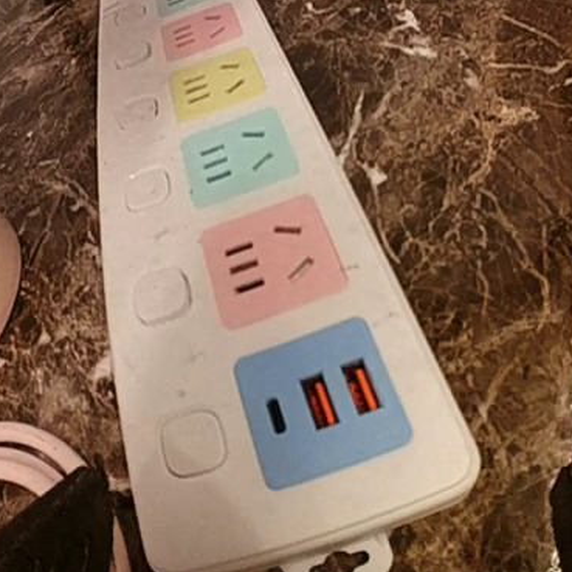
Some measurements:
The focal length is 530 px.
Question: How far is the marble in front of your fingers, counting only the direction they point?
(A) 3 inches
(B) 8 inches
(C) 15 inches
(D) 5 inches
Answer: B

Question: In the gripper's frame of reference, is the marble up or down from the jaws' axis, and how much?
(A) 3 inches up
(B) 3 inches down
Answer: A

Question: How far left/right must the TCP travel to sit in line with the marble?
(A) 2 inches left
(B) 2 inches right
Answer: B

